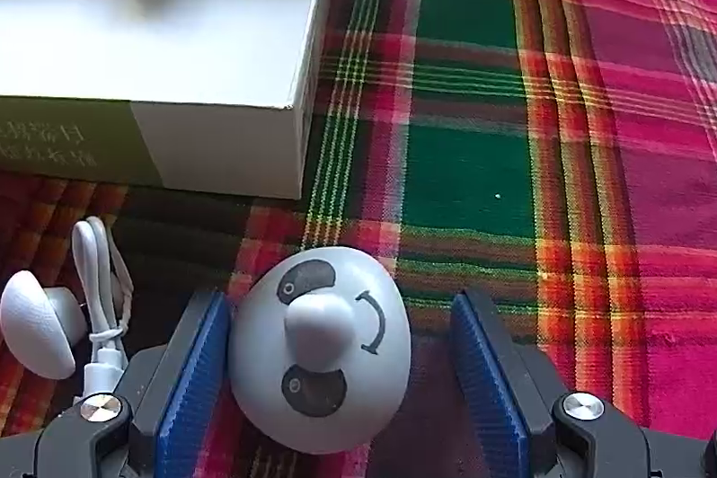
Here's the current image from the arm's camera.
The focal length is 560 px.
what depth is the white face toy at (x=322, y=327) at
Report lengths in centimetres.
Around 9.6 cm

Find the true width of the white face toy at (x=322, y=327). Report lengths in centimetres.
Around 3.6 cm

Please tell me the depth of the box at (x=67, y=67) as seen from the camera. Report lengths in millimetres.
Around 178 mm

